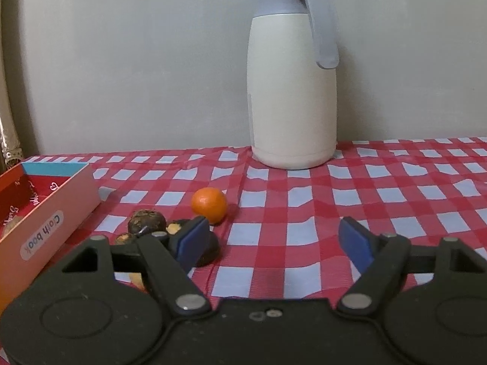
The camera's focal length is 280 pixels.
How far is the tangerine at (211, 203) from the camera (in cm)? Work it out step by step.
Real size ≈ 3.7 cm
Opposite edges: (194, 193), (225, 213)
Apparent size = √((225 - 194)² + (213 - 193)²) = 37 px
Distance = focal length · real size / apparent size = 280 · 3.7 / 37 = 28.0 cm
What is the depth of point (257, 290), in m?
0.201
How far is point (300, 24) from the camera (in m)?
0.321
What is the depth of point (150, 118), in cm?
52.0
